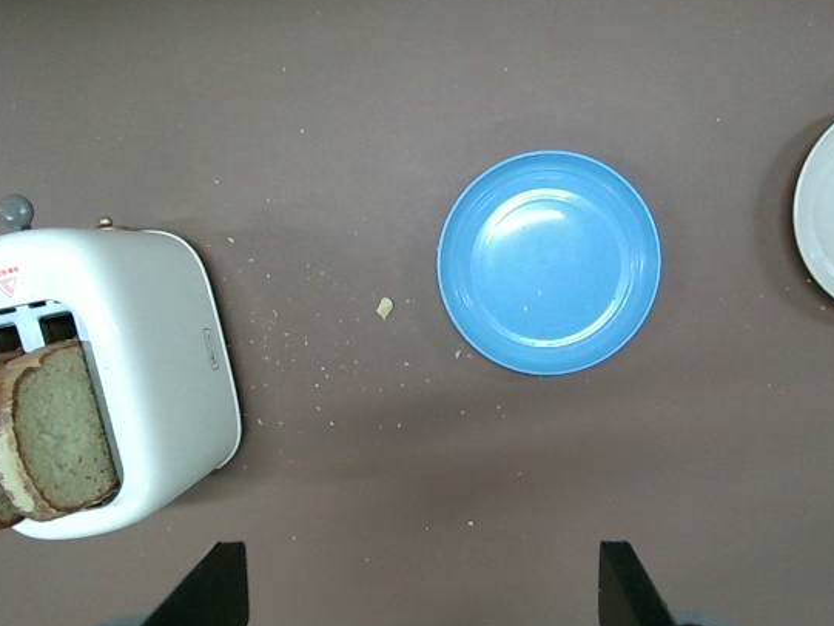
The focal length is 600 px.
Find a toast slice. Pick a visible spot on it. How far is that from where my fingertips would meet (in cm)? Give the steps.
Where the fingertips would meet: at (425, 554), depth ≈ 16.4 cm
Toast slice: at (42, 418), depth ≈ 37.0 cm
Ahead = object depth - fingertip depth = 37.0 - 16.4 = 20.6 cm
Right of the fingertips ≈ -25.3 cm
Down from the fingertips ≈ -0.6 cm
Distance = √(ahead² + right² + down²) = √(20.6² + (-25.3)² + (-0.6)²) = 32.6 cm
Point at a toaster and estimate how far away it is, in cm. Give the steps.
Location: (124, 290)
Opposite edges: (66, 229), (138, 519)
Size in the image = √((138 - 66)² + (519 - 229)²) = 299 px
Actual size ≈ 21.2 cm
Depth = focal length · actual size / size in the image = 600 · 21.2 / 299 = 42.5 cm
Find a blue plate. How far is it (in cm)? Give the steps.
Location: (548, 253)
Opposite edges: (438, 262), (660, 262)
Size in the image = 660 - 438 = 222 px
Actual size ≈ 19.8 cm
Depth = focal length · actual size / size in the image = 600 · 19.8 / 222 = 53.5 cm
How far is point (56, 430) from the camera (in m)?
0.380
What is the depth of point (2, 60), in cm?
54.6
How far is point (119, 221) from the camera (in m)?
0.560
